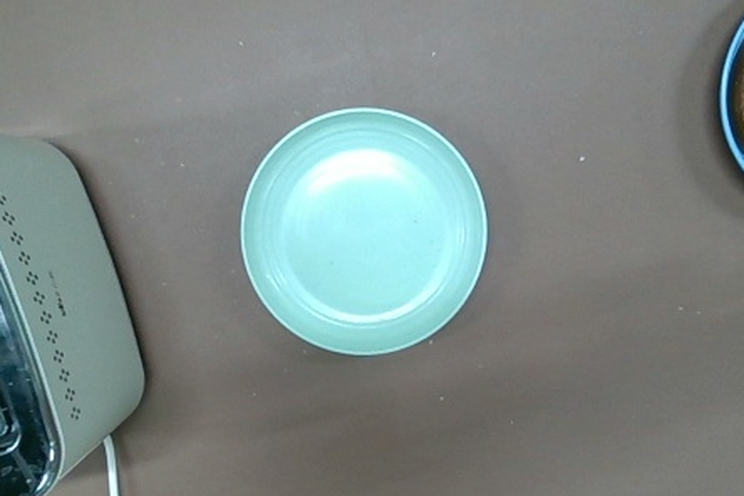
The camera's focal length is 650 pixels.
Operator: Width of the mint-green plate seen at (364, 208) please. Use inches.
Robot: 7.8 inches
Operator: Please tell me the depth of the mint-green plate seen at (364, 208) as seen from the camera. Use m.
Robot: 0.538 meters
